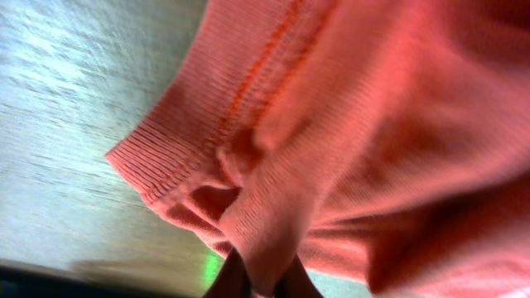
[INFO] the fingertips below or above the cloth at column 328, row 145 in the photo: below
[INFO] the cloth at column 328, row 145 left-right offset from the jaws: right by 1.8cm
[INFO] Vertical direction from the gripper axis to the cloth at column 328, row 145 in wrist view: up
